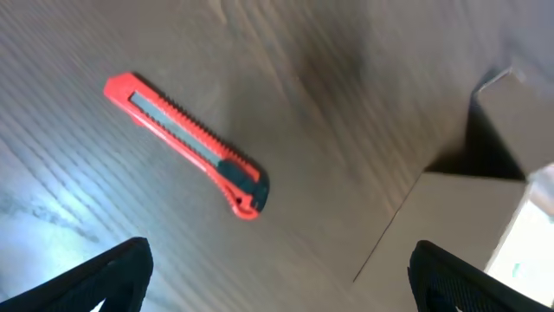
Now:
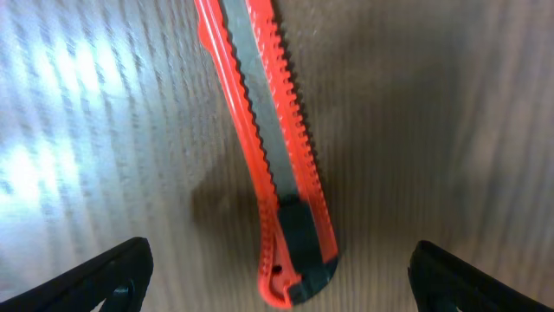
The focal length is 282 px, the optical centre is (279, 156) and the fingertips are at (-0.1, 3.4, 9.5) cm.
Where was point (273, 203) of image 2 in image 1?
[213, 170]
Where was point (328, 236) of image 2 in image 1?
[249, 168]
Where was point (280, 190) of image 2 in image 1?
[212, 162]
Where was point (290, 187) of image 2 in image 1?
[216, 159]
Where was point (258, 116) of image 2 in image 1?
[180, 137]
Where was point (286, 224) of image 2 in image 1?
[224, 174]
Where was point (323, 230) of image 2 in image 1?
[244, 167]
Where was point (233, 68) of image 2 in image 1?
[157, 125]
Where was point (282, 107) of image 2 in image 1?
[187, 127]
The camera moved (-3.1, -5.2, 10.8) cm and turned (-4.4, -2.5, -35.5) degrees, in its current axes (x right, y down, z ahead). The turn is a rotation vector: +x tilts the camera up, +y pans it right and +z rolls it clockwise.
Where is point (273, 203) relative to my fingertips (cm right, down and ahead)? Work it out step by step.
Match in image 1: (213, 170)
Lens distortion: small
Without the rotation = (213, 170) rotated by (4.4, 2.5, 35.5) degrees = (235, 113)
Disparity in y = 113 - 203 = -90 px
Pixels from centre = 113 - 156 = -43 px
Depth = (focal length * move down - pixels from centre * move ahead) / disparity = (282 * (-5.2) - (-43) * 10.8) / (-90) = (-1466.4 - (-464.4)) / (-90) = -1002 / (-90) = 11.1 cm
Right of the camera = (x - centre x) * depth / focal length = (273 - 279) * 11.1 / 282 = -0.2 cm
Down from the camera = (y - centre y) * depth / focal length = (203 - 156) * 11.1 / 282 = 1.8 cm
Offset = (right, down, depth) - fingertips = (-0.2, 1.8, 11.1) - (-0.1, 3.4, 9.5) = (-0.1, -1.6, 1.6) cm
Between the fingers? no
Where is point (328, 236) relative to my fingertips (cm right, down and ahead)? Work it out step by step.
Match in image 1: (249, 168)
Lens distortion: small
Without the rotation = (249, 168) rotated by (4.4, 2.5, 35.5) degrees = (266, 132)
Disparity in y = 132 - 236 = -104 px
Pixels from centre = 132 - 156 = -24 px
Depth = (focal length * move down - pixels from centre * move ahead) / disparity = (282 * (-5.2) - (-24) * 10.8) / (-104) = (-1466.4 - (-259.2)) / (-104) = -1207.2 / (-104) = 11.6 cm
Right of the camera = (x - centre x) * depth / focal length = (328 - 279) * 11.6 / 282 = 2.0 cm
Down from the camera = (y - centre y) * depth / focal length = (236 - 156) * 11.6 / 282 = 3.3 cm
Offset = (right, down, depth) - fingertips = (2.0, 3.3, 11.6) - (-0.1, 3.4, 9.5) = (2.1, -0.1, 2.1) cm
Between the fingers? no
